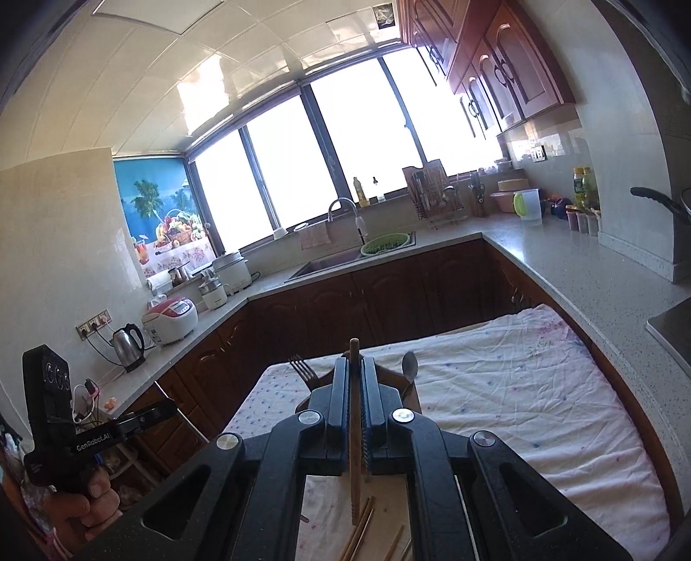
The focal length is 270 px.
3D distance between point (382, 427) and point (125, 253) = 1.944 m
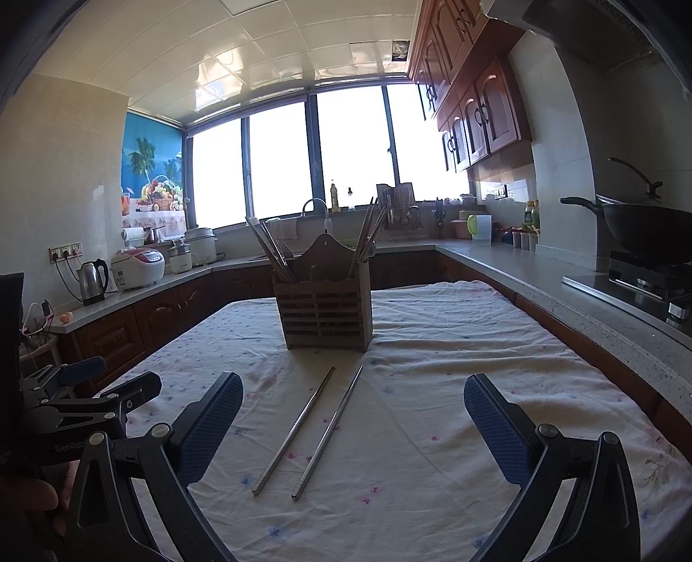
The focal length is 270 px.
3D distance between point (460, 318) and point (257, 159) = 2.345 m
